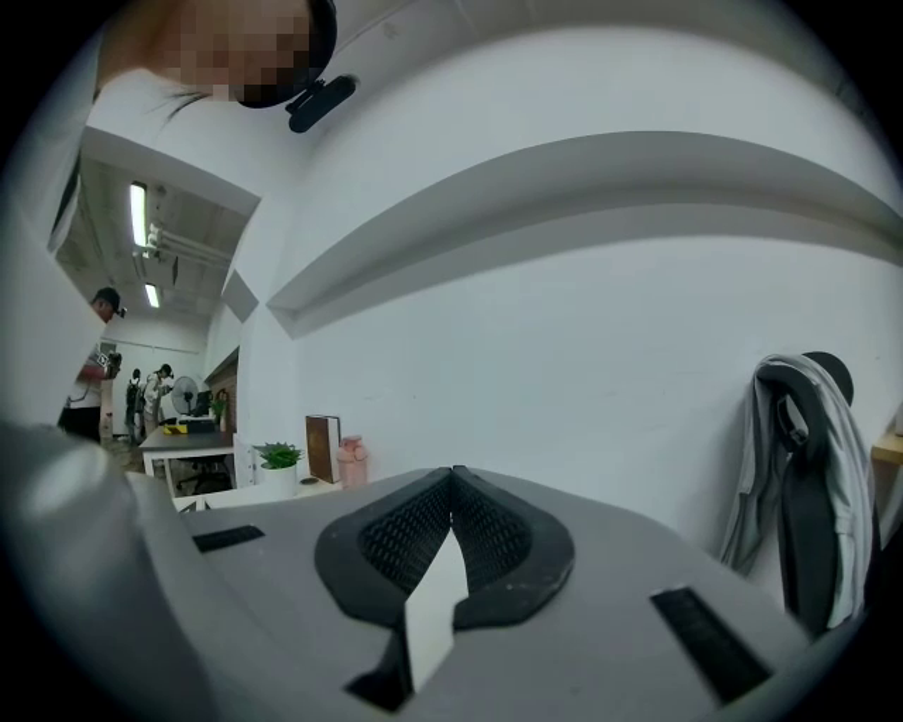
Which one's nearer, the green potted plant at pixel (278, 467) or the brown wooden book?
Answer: the green potted plant
